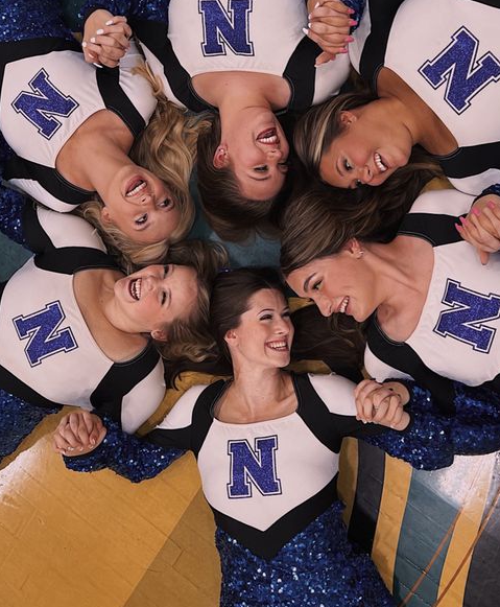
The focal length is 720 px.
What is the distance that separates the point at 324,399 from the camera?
2.10m

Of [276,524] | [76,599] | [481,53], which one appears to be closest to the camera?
[481,53]

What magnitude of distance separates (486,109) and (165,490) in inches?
61.9

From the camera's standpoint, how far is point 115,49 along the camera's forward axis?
1.93m

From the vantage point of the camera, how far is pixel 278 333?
2.03 m

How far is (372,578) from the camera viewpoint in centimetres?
219

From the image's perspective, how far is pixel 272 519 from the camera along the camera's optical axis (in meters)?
2.10

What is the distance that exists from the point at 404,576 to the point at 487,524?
0.31 metres

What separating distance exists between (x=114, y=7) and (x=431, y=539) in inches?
73.9

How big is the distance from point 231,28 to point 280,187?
0.45m

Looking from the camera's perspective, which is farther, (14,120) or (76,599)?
(76,599)

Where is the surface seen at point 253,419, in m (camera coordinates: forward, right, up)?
(2.14, 0.01, -0.34)

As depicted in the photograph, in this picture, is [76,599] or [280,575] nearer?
[280,575]

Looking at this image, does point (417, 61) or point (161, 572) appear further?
point (161, 572)

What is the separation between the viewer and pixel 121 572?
2.48m

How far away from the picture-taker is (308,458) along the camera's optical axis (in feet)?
6.89

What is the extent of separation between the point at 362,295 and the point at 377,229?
0.82ft

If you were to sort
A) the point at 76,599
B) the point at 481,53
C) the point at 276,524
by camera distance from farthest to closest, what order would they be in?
the point at 76,599 → the point at 276,524 → the point at 481,53

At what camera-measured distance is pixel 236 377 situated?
7.11 ft

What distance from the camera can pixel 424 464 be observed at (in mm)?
2041

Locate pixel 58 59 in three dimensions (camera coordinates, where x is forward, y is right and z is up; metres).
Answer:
(2.09, -0.57, 0.72)

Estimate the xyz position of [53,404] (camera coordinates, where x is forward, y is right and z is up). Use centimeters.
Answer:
(225, -60, -31)

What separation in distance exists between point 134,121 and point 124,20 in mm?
312
